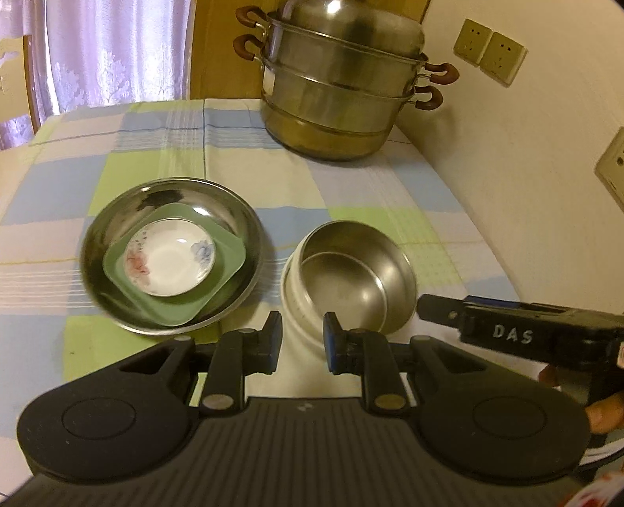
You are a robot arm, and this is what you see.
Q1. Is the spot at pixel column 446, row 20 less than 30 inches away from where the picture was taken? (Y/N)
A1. Y

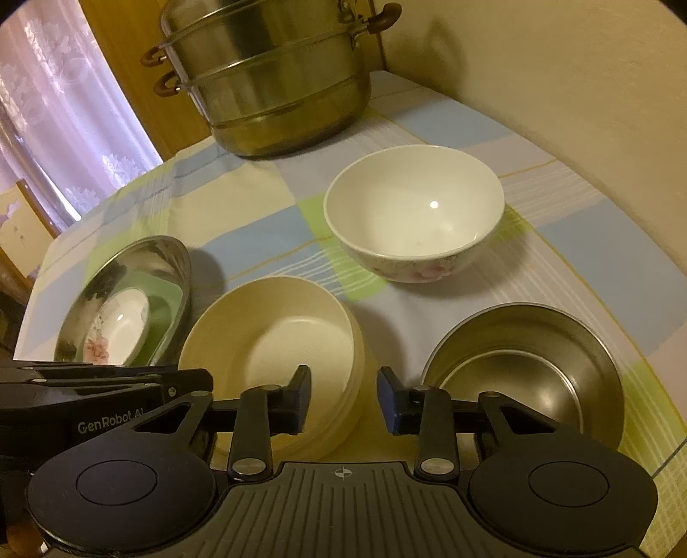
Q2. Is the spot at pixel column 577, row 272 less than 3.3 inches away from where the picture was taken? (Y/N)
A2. N

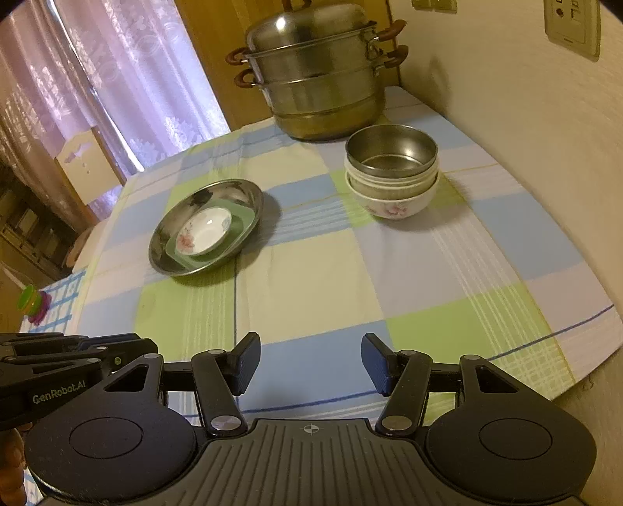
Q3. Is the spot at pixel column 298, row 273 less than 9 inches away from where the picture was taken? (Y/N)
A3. N

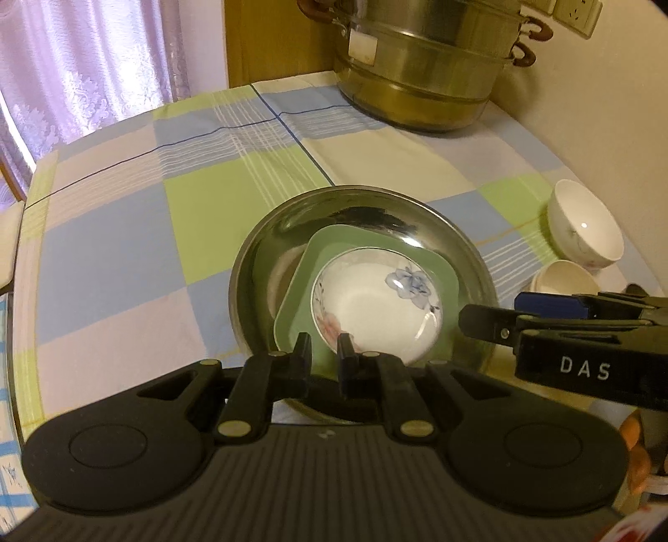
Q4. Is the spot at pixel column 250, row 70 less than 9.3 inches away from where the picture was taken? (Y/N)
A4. N

